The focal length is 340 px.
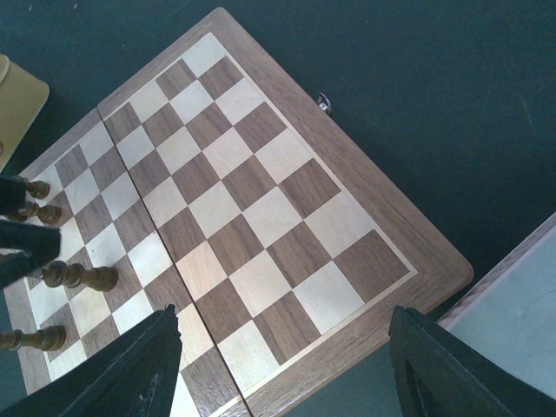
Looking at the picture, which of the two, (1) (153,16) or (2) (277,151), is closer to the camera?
(2) (277,151)

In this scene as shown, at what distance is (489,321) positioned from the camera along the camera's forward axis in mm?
184

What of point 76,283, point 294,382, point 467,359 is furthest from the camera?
point 76,283

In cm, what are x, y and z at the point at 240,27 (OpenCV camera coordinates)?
(-2.8, -15.0, 27.8)

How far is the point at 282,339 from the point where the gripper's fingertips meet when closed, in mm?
107

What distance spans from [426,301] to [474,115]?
13.0 cm

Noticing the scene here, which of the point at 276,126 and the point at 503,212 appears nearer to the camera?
the point at 503,212

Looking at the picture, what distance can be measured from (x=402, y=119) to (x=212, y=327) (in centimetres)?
18.8

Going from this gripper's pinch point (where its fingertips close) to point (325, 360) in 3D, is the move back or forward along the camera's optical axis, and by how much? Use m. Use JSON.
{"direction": "forward", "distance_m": 0.088}

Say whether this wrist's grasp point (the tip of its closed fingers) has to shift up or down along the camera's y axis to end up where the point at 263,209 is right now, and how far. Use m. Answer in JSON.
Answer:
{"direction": "up", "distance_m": 0.033}

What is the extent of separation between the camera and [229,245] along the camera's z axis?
22.2cm

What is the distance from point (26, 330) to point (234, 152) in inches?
8.20

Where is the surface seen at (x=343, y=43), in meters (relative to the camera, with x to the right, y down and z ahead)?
(0.055, -0.133, 0.271)

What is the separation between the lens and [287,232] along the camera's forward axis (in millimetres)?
212

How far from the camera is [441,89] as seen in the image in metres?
0.23

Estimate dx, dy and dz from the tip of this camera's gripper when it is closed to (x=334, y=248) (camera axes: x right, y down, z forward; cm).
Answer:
(3.3, -1.0, 10.5)

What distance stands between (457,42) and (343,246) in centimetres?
17.3

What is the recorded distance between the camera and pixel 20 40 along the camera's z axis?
42.7 cm

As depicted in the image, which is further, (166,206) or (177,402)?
(166,206)

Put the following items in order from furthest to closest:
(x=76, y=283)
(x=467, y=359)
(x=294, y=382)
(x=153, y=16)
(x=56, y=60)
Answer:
(x=56, y=60) > (x=153, y=16) > (x=76, y=283) > (x=294, y=382) > (x=467, y=359)

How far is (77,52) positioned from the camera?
0.38 m

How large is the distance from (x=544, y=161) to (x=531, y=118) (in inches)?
1.16

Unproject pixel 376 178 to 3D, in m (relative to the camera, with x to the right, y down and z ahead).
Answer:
(0.062, -0.019, 0.206)

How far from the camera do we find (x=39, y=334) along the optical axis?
0.749 ft

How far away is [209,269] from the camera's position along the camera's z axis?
0.22 metres

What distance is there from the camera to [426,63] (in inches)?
9.59
